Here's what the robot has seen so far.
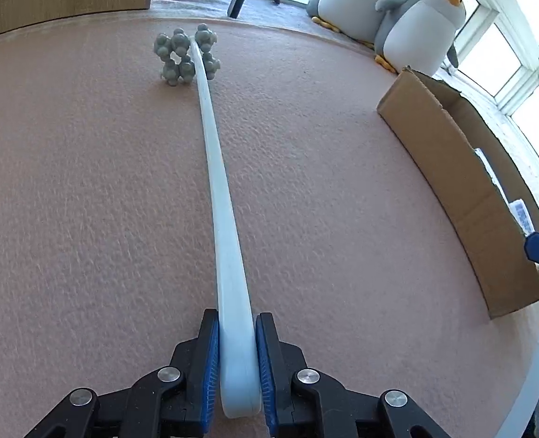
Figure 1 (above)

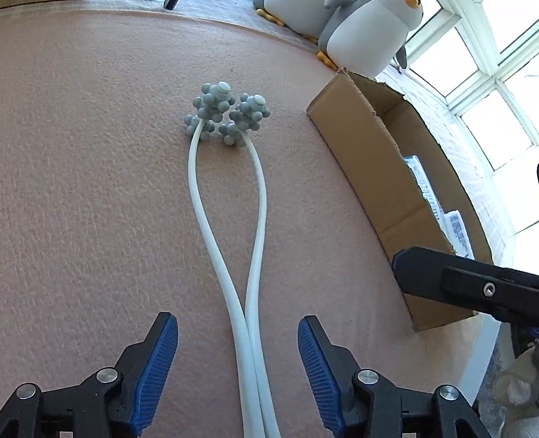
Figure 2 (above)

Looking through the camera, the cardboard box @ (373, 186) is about 25.0 cm away.
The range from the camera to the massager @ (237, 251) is 17.1 cm.
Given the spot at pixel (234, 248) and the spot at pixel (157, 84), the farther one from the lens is the spot at pixel (157, 84).
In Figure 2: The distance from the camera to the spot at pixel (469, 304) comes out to 14.3 cm.
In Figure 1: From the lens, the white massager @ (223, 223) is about 13.0 cm away.
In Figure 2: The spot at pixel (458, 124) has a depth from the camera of 126.0 cm.
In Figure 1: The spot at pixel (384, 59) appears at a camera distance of 42.4 cm.
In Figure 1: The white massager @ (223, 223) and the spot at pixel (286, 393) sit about 8.1 cm from each other.
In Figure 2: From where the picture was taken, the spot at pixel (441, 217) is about 25.5 cm away.
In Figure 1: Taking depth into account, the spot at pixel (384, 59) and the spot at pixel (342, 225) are 40.5 cm apart.
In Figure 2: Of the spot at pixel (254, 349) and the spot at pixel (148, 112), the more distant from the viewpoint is the spot at pixel (148, 112).
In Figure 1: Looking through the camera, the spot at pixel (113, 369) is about 9.6 cm away.
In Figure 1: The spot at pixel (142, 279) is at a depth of 12.1 cm.
